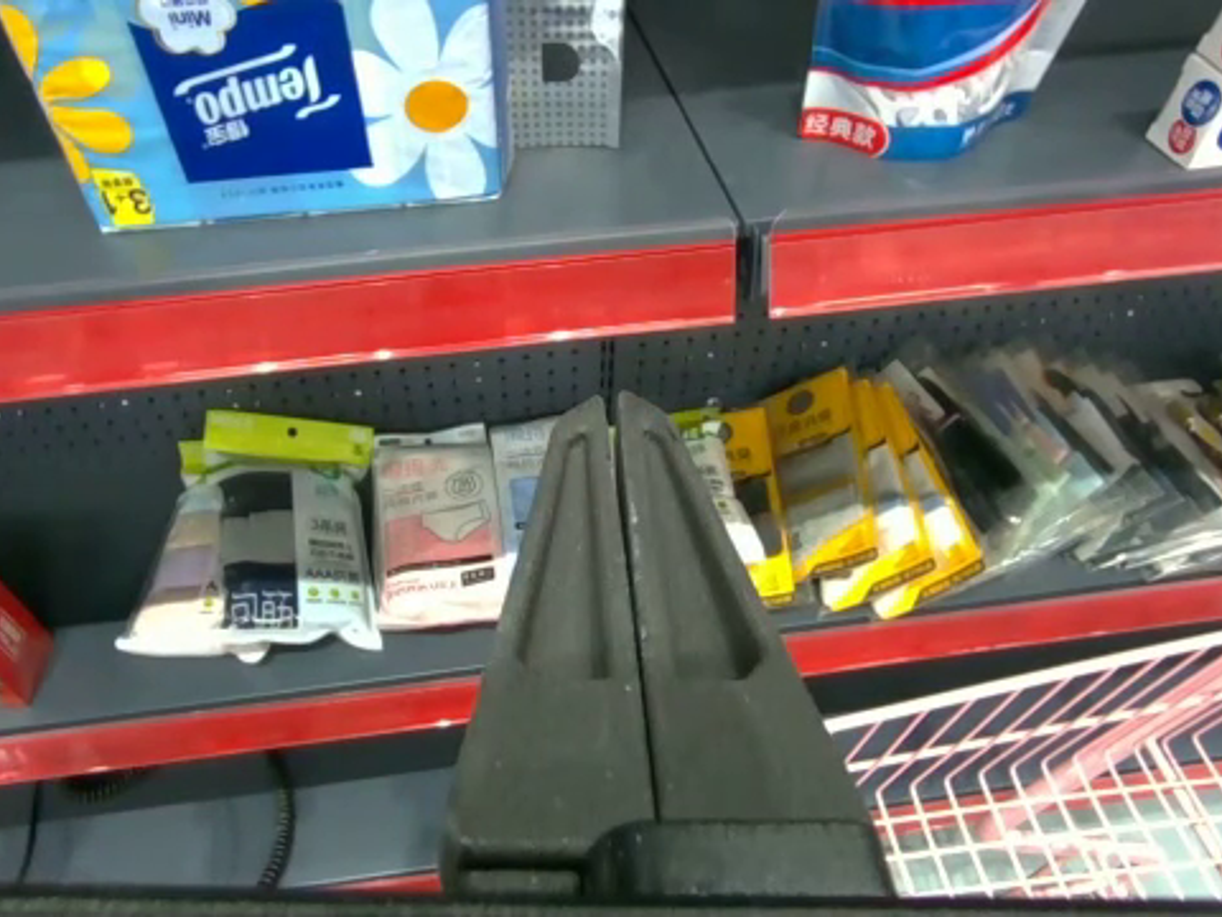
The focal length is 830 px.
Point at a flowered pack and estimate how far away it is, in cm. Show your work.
Location: (232, 105)
Endpoints: (47, 114), (505, 114)
Span in the image = 505 - 47 = 458 px
Physical span ≈ 20.5 cm
Distance from the camera = focal length × physical span / span in the image = 830 × 20.5 / 458 = 37.2 cm
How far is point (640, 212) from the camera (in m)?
0.423
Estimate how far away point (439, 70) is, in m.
0.379
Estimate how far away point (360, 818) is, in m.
0.989
